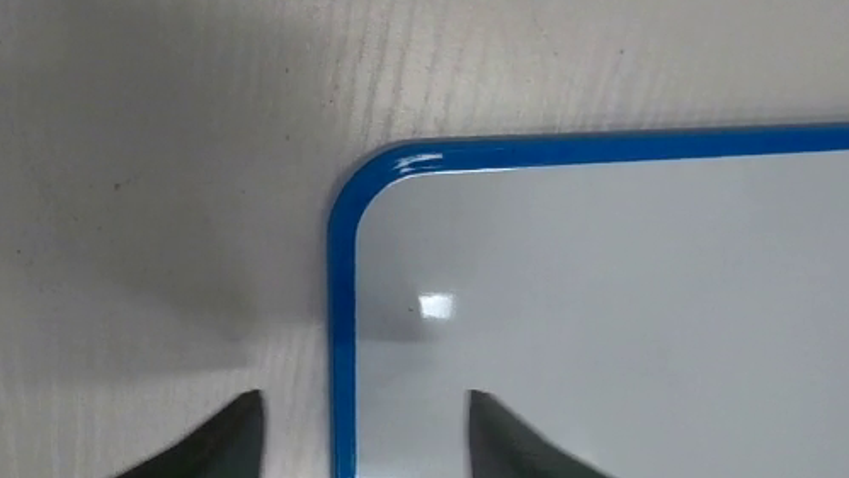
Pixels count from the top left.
Q1. tool tip to the whiteboard located at (683, 301), distance please
I need it in cm.
A1. 10 cm

